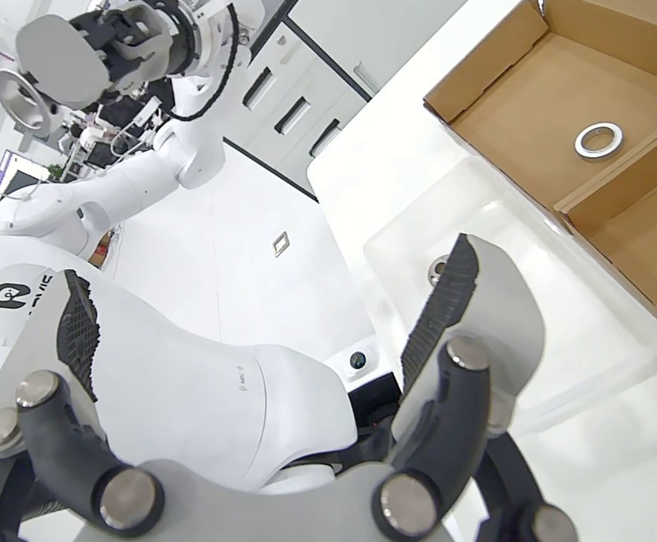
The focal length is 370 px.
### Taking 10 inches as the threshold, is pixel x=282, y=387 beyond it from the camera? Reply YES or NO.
YES.

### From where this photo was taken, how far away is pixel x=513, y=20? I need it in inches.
22.6 inches.

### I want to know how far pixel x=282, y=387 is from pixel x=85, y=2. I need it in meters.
5.305 meters.

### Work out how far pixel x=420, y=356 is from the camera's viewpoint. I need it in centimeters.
9.0 centimeters.

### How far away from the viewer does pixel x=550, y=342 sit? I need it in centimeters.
45.5 centimeters.

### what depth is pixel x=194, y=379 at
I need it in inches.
18.3 inches.

